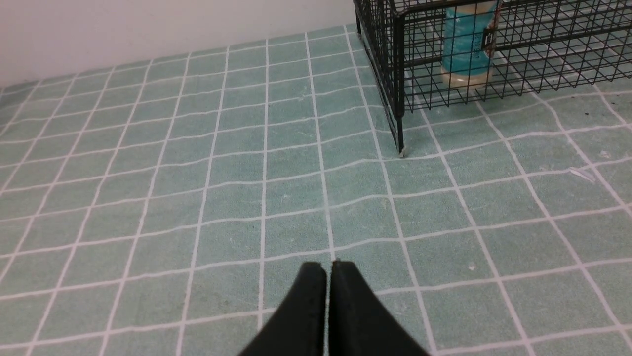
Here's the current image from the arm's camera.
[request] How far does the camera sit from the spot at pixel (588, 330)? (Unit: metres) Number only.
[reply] 0.235
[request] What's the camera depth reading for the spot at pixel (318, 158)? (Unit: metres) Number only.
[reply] 0.369
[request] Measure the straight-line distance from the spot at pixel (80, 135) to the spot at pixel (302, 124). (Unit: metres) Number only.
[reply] 0.226
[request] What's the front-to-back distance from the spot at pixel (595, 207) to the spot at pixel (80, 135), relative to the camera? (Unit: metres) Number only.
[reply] 0.153
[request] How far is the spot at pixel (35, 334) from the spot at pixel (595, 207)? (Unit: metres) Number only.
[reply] 0.367
